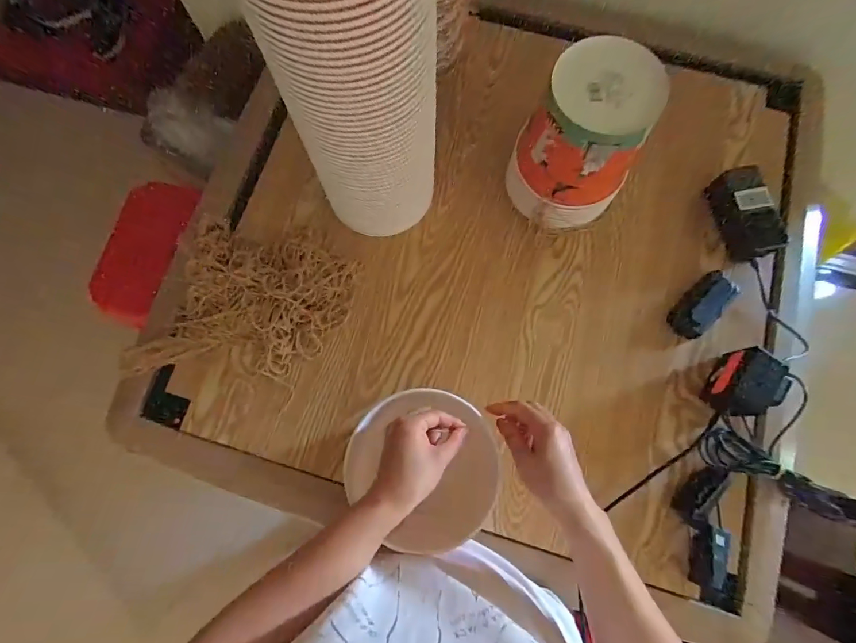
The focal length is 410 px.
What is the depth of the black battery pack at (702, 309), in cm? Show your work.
Endpoints: (727, 278), (675, 333)
Physical size ~ 11.1 cm
Size in pixels = sqrt((727 - 675)**2 + (333 - 278)**2) = 76 px
Distance = focal length * physical size / size in pixels = 410 * 11.1 / 76 = 59.9 cm
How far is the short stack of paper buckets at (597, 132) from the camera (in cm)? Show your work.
Endpoints: (633, 40), (538, 223)
Physical size ~ 27.5 cm
Size in pixels = sqrt((633 - 538)**2 + (223 - 40)**2) = 206 px
Distance = focal length * physical size / size in pixels = 410 * 27.5 / 206 = 54.7 cm
